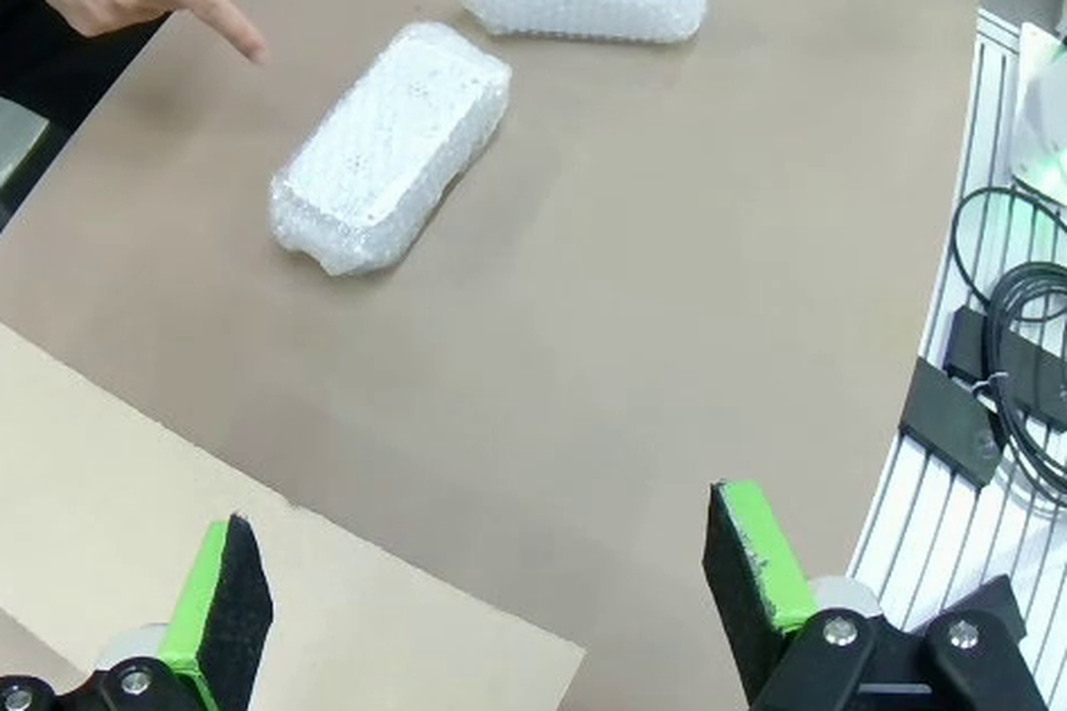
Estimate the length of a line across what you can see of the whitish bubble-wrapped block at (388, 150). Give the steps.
Actual size: about 8.5 cm
Opposite edges: (332, 109), (443, 191)
Apparent size = sqrt((443 - 332)^2 + (191 - 109)^2) = 138 px
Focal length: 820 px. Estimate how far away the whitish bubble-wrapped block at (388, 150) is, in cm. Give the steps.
Depth = focal length * actual size / apparent size = 820 * 8.5 / 138 = 50.5 cm
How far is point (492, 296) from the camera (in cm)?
49.5
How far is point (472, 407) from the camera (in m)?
0.47
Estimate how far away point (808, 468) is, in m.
0.44
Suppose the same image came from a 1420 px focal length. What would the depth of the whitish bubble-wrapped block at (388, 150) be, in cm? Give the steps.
Depth = focal length * actual size / apparent size = 1420 * 8.5 / 138 = 87.5 cm
